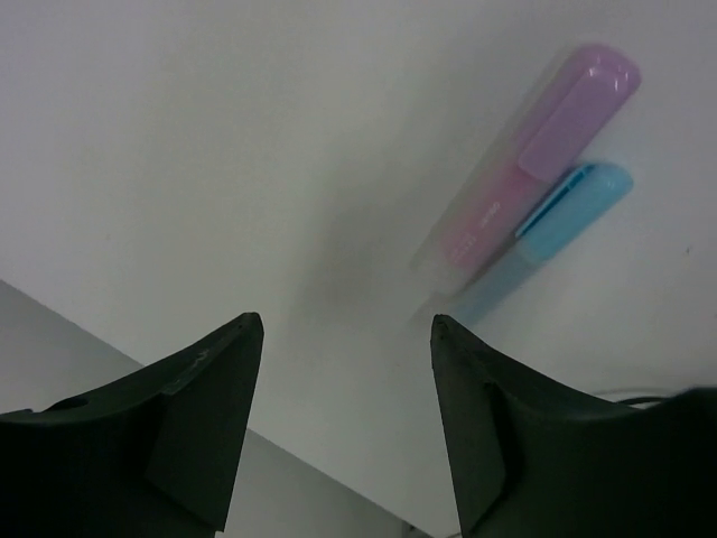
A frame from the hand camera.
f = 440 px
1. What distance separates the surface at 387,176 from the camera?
Its depth is about 7.7 in.
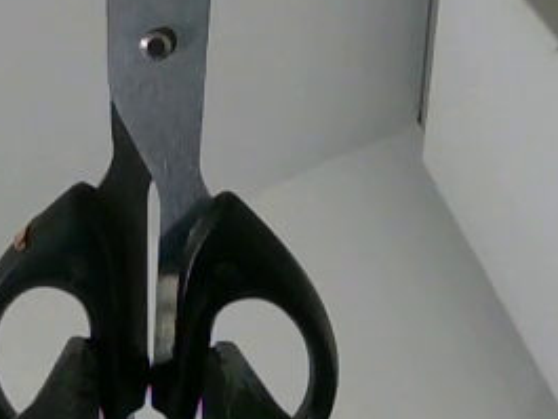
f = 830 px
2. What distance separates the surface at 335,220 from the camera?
Its depth is about 42.8 in.
